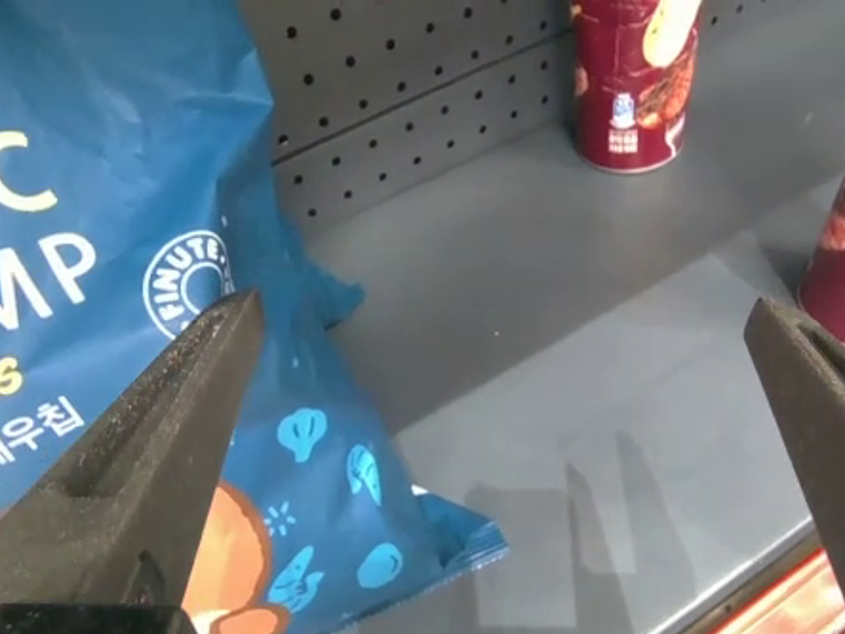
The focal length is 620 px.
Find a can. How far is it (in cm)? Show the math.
Pixel: (634, 75)
Edges: (575, 86), (689, 86)
Size in pixels = 689 - 575 = 114 px
True size ≈ 6.4 cm
Depth = focal length * true size / size in pixels = 620 * 6.4 / 114 = 34.8 cm
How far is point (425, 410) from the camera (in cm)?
30.0
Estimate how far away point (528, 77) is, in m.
0.389
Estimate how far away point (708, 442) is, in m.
0.272
